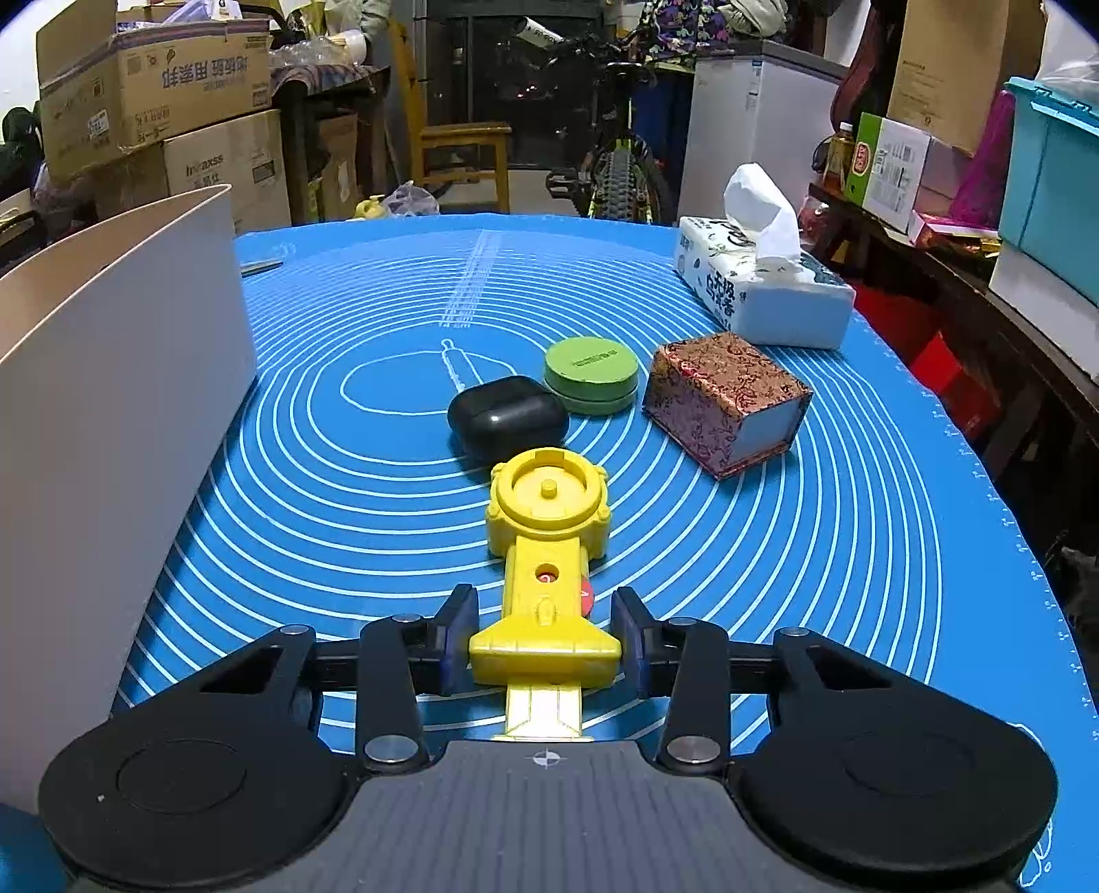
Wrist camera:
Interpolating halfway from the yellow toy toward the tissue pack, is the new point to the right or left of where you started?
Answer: Right.
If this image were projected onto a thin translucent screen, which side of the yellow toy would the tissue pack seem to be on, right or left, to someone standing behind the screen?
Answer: Left.
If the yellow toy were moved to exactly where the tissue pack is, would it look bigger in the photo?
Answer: No.
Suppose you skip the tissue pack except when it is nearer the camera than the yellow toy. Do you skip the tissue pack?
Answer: Yes.
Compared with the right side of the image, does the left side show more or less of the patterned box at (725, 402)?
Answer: Less.
